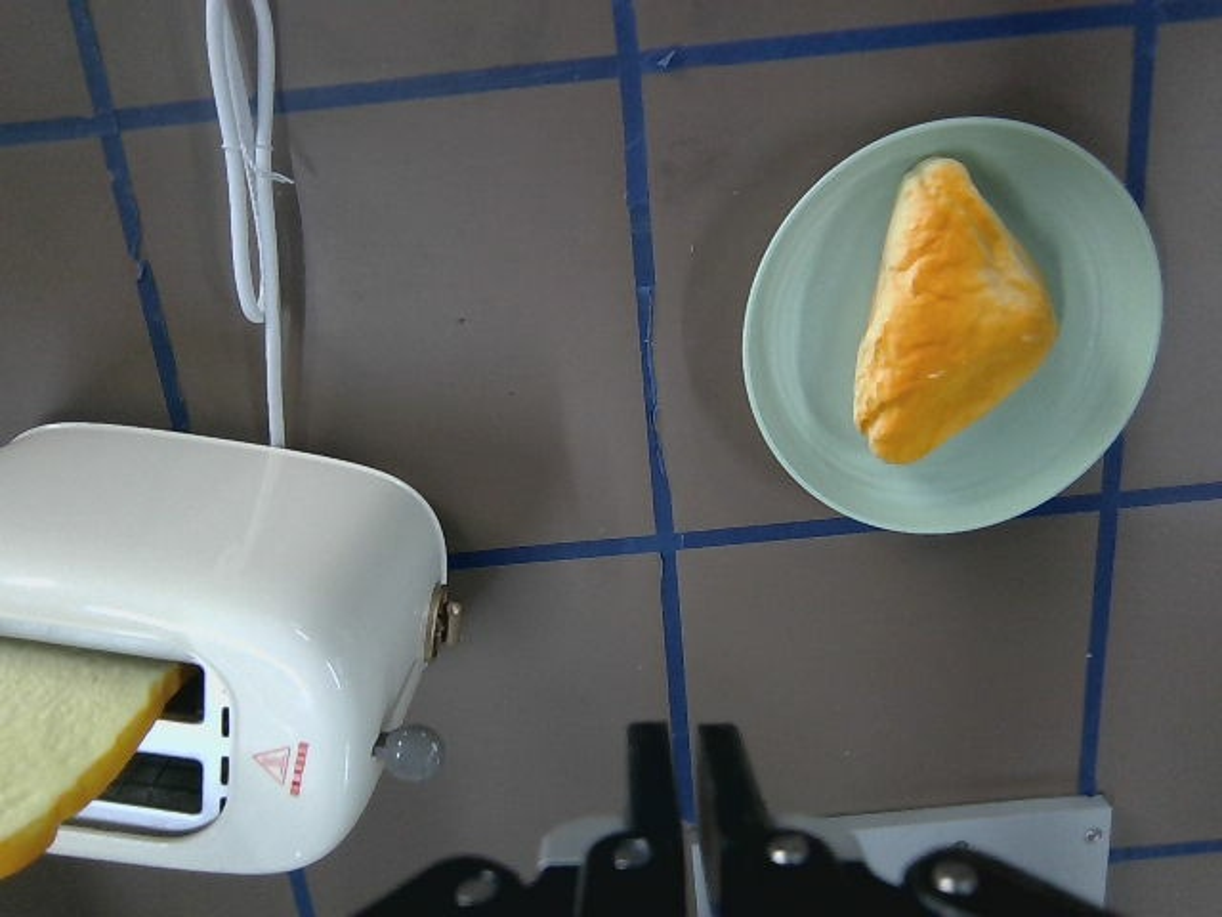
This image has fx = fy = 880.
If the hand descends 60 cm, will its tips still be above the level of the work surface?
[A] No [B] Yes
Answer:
A
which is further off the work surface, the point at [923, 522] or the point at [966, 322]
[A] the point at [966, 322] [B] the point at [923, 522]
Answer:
A
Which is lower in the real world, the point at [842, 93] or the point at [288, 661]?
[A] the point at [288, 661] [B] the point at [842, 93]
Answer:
B
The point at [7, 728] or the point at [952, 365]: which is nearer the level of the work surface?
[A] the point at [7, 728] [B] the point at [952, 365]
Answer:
B
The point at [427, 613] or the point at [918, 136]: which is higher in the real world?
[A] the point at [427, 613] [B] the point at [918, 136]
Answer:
A
